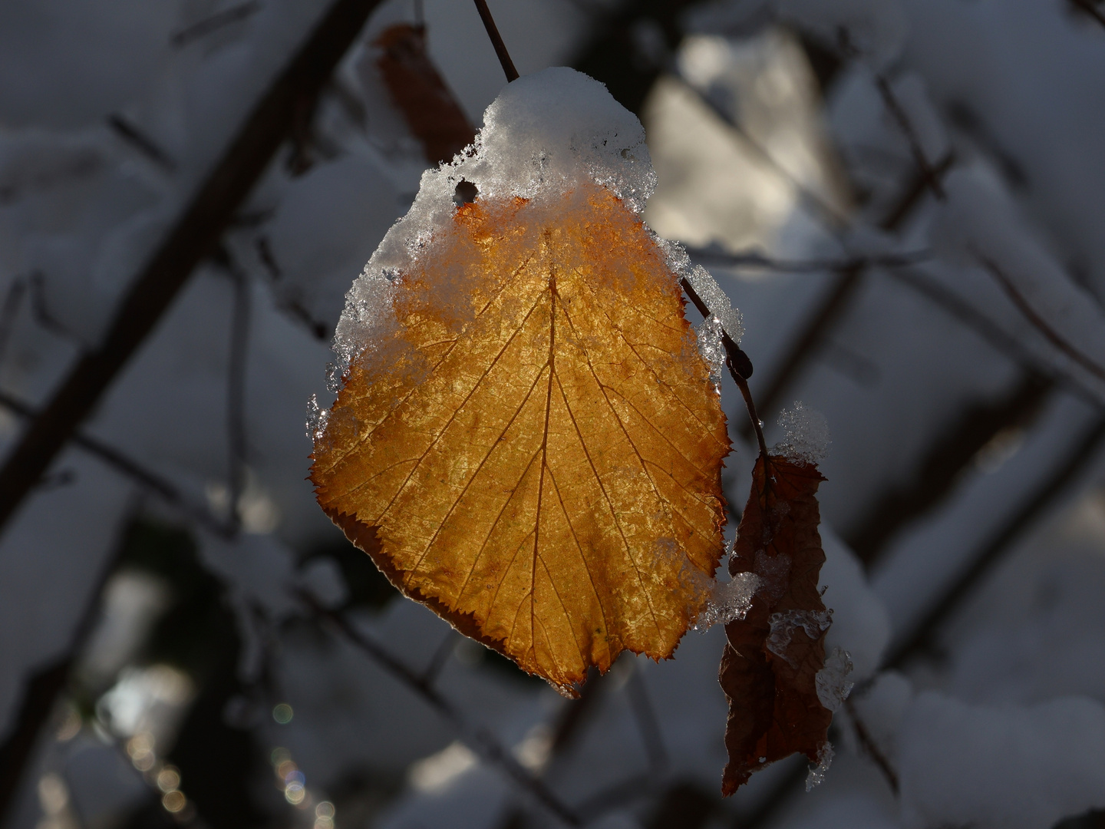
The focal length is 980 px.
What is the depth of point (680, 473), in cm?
14.7
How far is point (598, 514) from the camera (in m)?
0.148
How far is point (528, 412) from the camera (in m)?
0.147
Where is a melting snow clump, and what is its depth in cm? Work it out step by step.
Position in the image: (506, 166)
Edges: (334, 341), (612, 100)
Size in pixels = sqrt((612 - 334)^2 + (341 - 100)^2) = 368 px
Physical size: about 5.3 cm
Depth = focal length * physical size / size in pixels = 980 * 5.3 / 368 = 14.1 cm
